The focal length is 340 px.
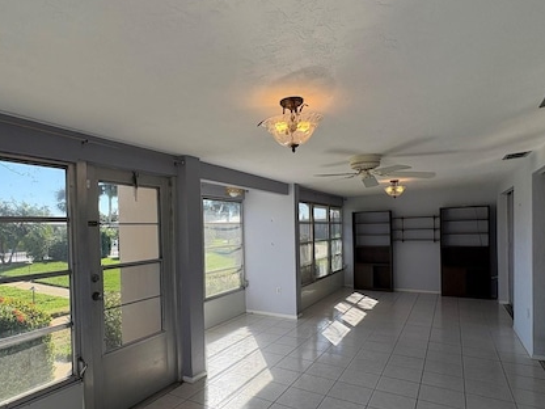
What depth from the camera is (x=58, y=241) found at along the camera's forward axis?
7.94ft

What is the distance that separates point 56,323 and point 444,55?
299cm

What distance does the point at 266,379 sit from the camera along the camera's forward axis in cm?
348

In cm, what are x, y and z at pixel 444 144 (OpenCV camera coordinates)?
(165, -56, 364)

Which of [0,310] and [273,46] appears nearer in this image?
[273,46]

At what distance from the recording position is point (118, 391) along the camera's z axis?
8.97 feet

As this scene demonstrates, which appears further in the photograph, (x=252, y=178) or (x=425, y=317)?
(x=425, y=317)

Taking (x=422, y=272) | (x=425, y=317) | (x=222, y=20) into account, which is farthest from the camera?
(x=422, y=272)

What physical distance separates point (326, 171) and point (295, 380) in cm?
279

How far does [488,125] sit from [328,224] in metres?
5.35

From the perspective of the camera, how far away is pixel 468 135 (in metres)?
3.30

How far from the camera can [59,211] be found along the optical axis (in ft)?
8.01

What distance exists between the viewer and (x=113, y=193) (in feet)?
9.61

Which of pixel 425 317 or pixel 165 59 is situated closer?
pixel 165 59

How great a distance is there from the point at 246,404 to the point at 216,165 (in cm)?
266

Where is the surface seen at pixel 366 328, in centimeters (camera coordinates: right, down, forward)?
(143, 198, 542)

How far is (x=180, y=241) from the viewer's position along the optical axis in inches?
137

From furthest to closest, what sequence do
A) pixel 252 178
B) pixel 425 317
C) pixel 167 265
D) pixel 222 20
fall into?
1. pixel 425 317
2. pixel 252 178
3. pixel 167 265
4. pixel 222 20

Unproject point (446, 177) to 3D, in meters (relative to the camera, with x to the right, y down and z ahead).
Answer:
(2.83, -0.41, 6.15)

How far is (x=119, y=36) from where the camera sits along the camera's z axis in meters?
1.35

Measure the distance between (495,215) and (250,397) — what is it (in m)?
7.23

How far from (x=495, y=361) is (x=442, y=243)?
14.2 ft

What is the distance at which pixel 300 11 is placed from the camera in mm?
1304
